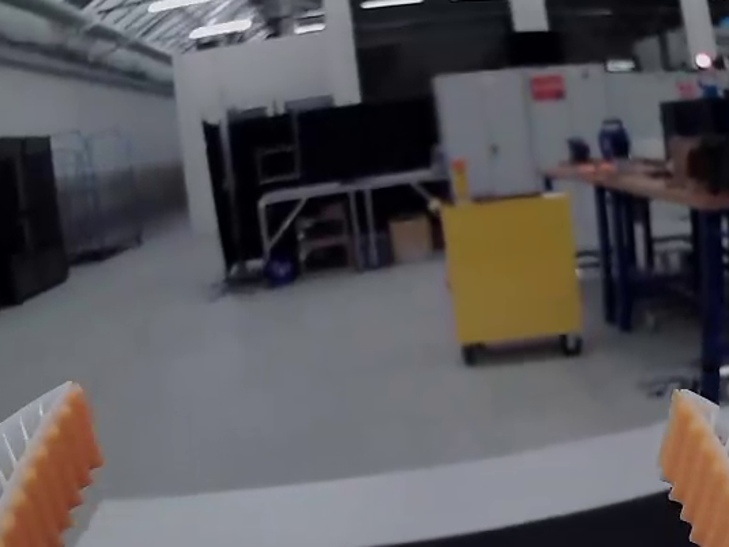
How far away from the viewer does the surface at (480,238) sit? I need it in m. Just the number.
3.985
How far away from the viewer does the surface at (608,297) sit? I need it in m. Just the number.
4.665
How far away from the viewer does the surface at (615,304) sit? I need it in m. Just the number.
4.591
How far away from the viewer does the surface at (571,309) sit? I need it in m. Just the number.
4.000
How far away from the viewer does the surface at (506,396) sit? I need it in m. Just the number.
3.615
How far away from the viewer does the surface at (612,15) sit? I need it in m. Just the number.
6.400
